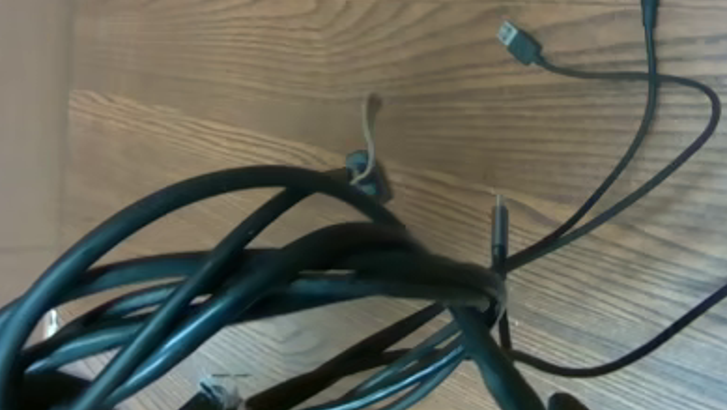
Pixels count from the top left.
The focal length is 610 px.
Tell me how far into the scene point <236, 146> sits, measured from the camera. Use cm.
About 59.7 centimetres.

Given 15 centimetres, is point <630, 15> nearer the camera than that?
No.

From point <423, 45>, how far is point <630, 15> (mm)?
About 150 millimetres.

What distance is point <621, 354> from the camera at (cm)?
About 35.2 centimetres.

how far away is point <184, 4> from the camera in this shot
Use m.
About 0.650 metres.

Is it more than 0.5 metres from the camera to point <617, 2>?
No.

